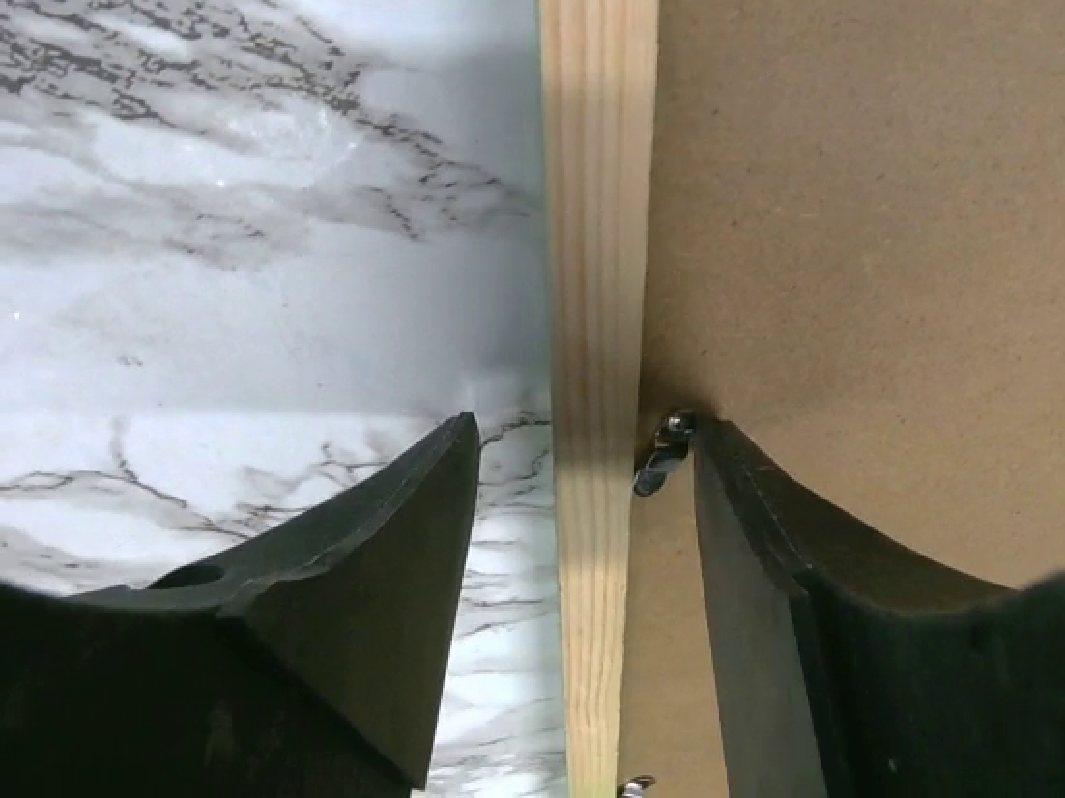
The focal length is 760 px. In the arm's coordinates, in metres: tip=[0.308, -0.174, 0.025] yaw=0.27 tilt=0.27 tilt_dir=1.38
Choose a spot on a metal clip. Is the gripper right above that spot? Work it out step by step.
Metal clip: pixel (671, 441)
Going straight down, the gripper lands at: (591, 438)
Offset right in the picture ≈ 0.017 m
Offset up in the picture ≈ -0.005 m
Picture right, in the arm's axes = (cos(yaw), sin(yaw)) = (cos(0.27), sin(0.27)) = (0.964, 0.267)
Picture up, in the arm's axes = (-sin(yaw), cos(yaw)) = (-0.267, 0.964)
Move = offset right · picture right + offset up · picture up = 0.017 · (0.964, 0.267) + (-0.005) · (-0.267, 0.964) = (0.018, 0.000) m
New position = tip + move = (0.308, -0.174) + (0.018, 0.000) = (0.326, -0.174) m
Length of the move = √(0.018² + 0.000²) = 0.018 m
Lined up (within 0.02 m)? 0.018 < 0.02, so yes
